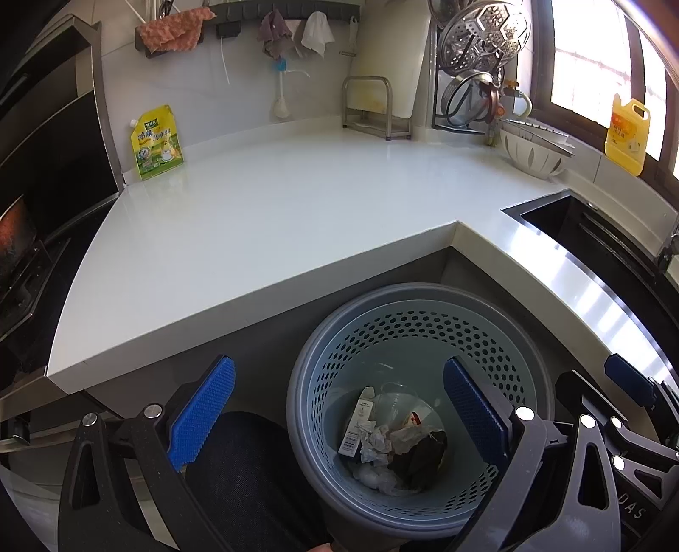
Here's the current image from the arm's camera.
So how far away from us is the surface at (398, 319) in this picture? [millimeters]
318
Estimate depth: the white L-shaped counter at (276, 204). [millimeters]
306
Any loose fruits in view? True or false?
false
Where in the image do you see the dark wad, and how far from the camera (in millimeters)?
(423, 460), 304 mm
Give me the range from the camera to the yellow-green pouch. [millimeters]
463
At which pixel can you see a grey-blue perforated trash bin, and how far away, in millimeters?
(408, 297), 296 mm
